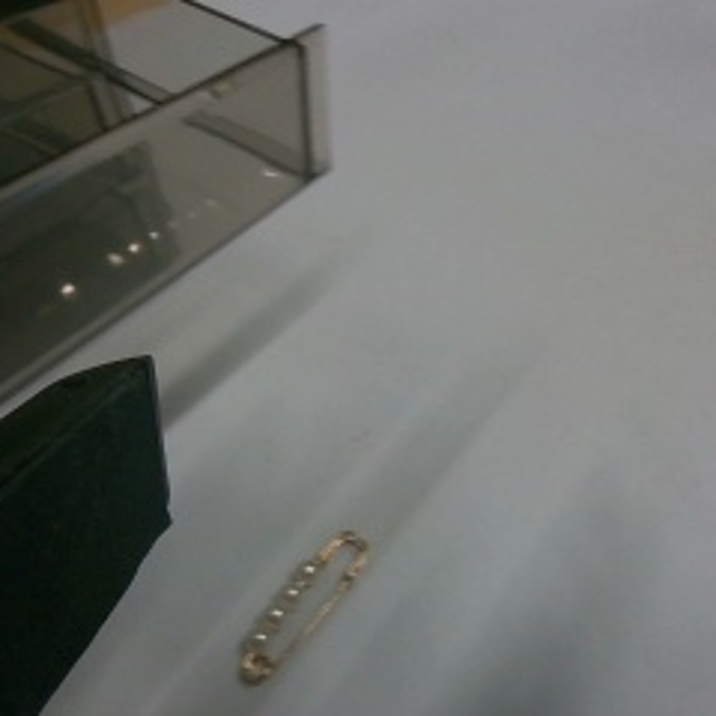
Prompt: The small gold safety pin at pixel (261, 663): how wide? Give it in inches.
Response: About 0.4 inches.

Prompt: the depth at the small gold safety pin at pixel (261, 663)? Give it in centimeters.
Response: About 13.4 centimeters.

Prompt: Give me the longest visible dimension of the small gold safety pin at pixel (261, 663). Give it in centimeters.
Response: About 3.8 centimeters.

